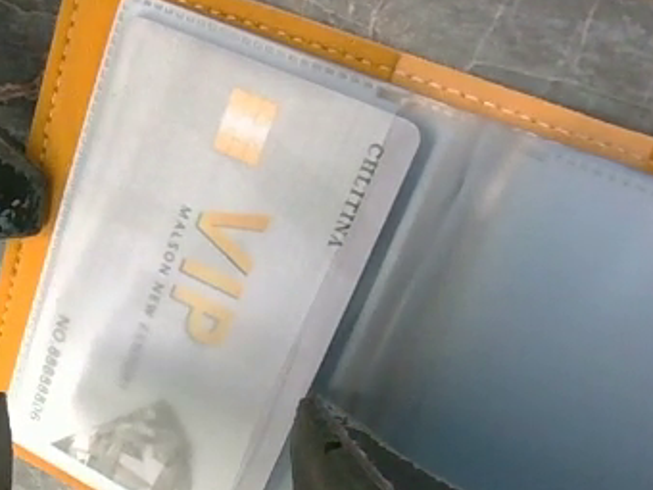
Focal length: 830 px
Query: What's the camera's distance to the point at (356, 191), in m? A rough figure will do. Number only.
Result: 0.14
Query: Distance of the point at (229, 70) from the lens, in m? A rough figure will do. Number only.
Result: 0.14
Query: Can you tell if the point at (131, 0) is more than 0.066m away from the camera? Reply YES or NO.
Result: YES
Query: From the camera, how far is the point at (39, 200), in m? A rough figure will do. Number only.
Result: 0.15
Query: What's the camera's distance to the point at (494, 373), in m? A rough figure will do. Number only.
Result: 0.14
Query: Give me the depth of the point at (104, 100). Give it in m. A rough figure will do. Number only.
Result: 0.15
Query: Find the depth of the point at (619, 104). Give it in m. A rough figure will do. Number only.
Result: 0.14
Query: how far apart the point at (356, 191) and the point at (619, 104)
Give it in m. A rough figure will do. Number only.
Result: 0.04
